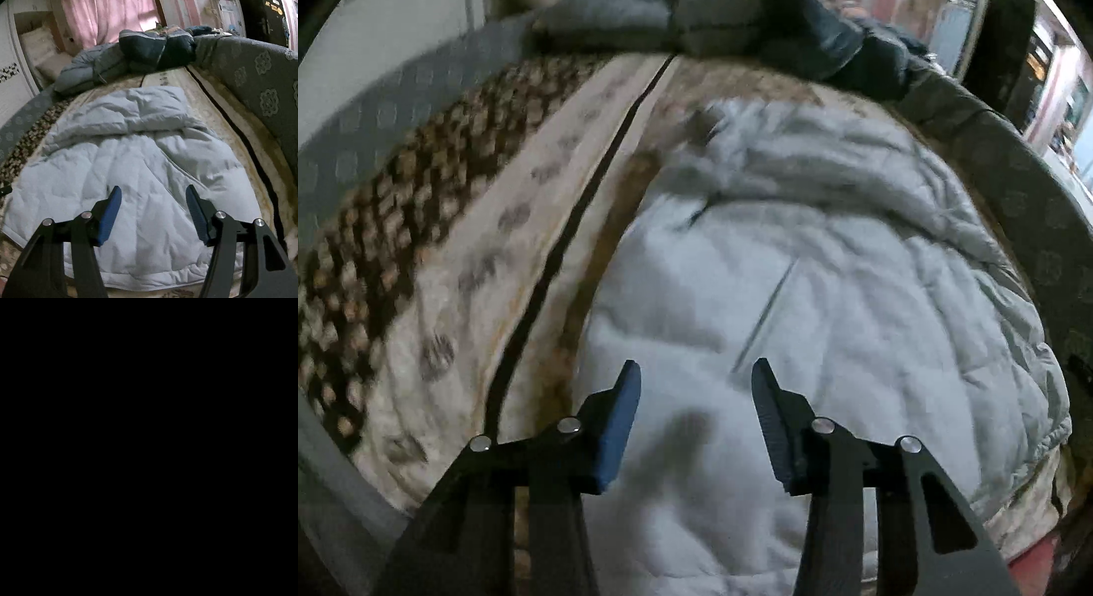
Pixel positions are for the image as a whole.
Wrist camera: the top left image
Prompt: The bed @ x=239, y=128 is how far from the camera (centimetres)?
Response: 30.1 centimetres.

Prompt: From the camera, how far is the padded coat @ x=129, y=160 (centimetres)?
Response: 28.1 centimetres.

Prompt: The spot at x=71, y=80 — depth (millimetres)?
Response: 1062 millimetres.

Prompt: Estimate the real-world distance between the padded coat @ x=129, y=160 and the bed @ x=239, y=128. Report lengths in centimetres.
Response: 27.9 centimetres.

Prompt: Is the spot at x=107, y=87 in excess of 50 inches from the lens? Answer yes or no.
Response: No.

